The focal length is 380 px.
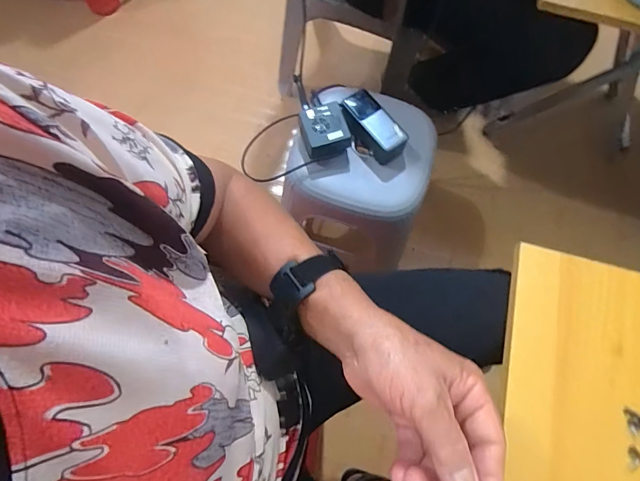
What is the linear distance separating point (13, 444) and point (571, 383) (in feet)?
1.477

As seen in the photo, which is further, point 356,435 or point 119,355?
point 356,435

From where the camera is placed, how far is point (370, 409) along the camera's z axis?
80.9 centimetres

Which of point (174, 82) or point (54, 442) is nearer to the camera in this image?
point (54, 442)

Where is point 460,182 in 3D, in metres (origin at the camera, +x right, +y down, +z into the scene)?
(0.381, -0.156, 1.037)

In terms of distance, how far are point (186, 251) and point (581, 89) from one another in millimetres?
1032

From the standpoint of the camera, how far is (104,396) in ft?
0.554

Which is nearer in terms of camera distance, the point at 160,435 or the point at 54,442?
the point at 54,442

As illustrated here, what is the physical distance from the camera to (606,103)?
1.125 meters

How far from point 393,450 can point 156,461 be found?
687 mm

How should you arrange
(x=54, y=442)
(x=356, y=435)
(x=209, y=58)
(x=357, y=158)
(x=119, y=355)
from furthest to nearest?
(x=209, y=58)
(x=356, y=435)
(x=357, y=158)
(x=119, y=355)
(x=54, y=442)

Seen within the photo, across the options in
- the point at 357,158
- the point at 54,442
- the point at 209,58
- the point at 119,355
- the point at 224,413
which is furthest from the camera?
the point at 209,58

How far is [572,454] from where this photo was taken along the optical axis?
36.6 centimetres

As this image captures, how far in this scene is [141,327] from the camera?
0.184 metres

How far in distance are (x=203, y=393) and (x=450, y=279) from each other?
336 mm

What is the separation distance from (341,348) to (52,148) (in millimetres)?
201

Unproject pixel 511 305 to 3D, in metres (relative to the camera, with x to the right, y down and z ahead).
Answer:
(0.208, 0.070, 0.415)

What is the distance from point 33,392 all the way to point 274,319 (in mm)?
180

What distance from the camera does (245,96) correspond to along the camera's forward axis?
107.9 centimetres

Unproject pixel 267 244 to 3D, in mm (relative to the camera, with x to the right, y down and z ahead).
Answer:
(-42, 3, 305)

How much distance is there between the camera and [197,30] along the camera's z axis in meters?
1.171

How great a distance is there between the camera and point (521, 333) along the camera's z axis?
40.5cm

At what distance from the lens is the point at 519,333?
0.405m
